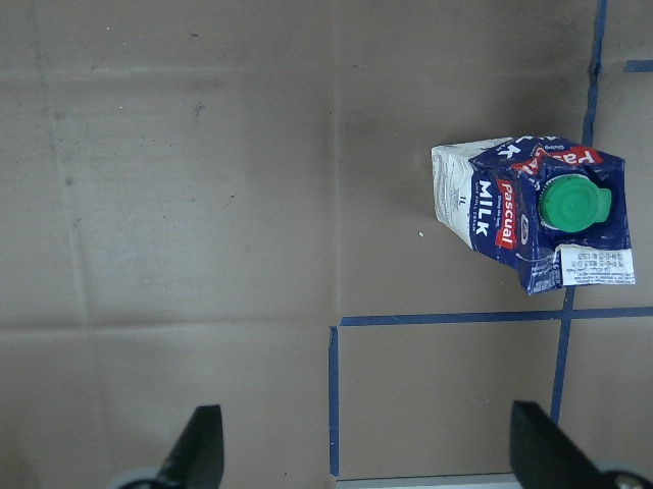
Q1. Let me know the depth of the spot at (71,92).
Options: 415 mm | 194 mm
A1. 415 mm

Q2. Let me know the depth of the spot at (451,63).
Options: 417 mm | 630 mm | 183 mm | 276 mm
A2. 417 mm

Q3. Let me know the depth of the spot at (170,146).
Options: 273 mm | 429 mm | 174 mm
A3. 429 mm

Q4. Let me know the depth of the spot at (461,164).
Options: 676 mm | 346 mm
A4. 346 mm

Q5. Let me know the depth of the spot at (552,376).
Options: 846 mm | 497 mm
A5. 497 mm

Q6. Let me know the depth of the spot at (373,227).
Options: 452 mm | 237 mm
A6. 452 mm

